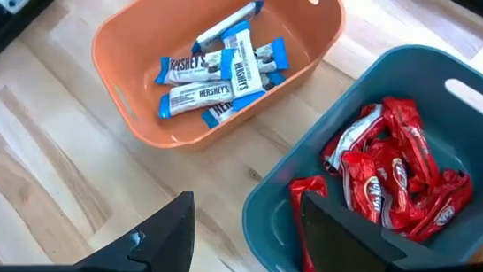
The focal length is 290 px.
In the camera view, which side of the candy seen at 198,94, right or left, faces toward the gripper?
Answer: right
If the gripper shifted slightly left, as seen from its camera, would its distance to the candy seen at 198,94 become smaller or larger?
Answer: smaller
